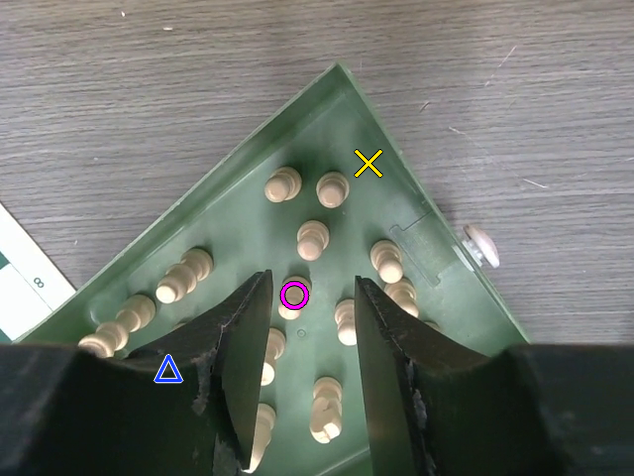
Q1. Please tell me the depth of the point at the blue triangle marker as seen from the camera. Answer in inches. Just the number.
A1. 2

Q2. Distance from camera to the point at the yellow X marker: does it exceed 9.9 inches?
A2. nope

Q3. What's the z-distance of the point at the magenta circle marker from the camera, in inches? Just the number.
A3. 8

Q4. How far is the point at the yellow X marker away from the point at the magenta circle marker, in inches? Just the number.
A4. 3

